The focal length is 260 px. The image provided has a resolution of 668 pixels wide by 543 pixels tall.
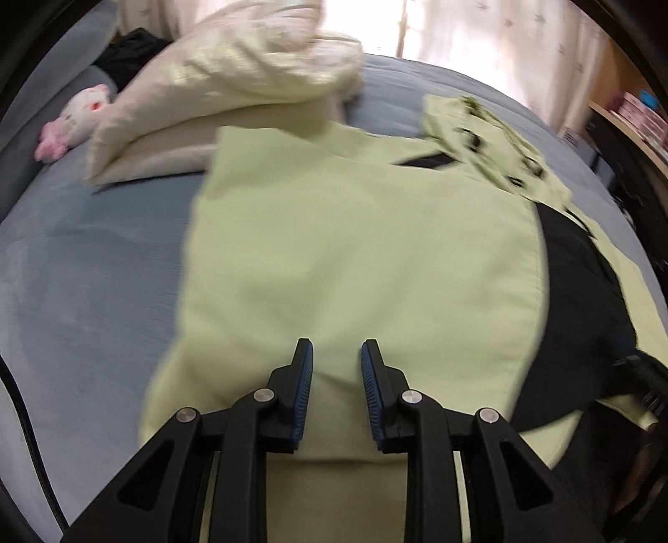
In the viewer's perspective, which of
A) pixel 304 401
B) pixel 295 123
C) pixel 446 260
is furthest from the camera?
pixel 295 123

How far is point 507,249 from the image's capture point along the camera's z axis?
147 mm

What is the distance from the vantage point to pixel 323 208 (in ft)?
0.507

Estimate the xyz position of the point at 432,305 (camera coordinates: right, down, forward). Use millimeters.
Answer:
(52, 12, 126)

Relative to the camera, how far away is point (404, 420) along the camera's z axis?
70 mm

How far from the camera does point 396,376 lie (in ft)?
0.287

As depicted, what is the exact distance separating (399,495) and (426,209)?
0.167m

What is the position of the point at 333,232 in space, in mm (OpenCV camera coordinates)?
(0, -29, 143)

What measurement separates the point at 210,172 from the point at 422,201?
14.8 centimetres

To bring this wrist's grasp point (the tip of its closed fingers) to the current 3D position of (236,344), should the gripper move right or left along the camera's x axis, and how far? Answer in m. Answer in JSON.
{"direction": "left", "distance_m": 0.041}

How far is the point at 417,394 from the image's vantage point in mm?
76

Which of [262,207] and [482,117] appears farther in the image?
[482,117]

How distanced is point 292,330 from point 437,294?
7.8cm

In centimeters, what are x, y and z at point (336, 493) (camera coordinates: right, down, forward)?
(0.1, 8.5, 7.7)

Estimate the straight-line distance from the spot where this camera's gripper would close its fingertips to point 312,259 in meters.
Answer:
0.048

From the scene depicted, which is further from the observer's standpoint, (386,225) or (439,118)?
(439,118)

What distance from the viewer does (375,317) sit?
0.394 feet

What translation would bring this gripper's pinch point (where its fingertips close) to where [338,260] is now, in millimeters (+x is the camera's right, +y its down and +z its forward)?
(3, -47, 3)

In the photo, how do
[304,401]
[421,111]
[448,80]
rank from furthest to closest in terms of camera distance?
1. [448,80]
2. [421,111]
3. [304,401]

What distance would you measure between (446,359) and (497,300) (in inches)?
2.05

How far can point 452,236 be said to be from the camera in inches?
5.97

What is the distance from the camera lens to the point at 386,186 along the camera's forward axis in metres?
0.172

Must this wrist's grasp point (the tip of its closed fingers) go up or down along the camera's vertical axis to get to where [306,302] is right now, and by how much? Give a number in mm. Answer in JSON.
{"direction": "up", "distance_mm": 26}

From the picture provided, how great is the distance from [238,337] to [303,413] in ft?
0.146

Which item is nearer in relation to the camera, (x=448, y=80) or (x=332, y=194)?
(x=332, y=194)

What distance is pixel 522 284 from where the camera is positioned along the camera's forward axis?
0.440ft

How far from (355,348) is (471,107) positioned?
1.569 ft
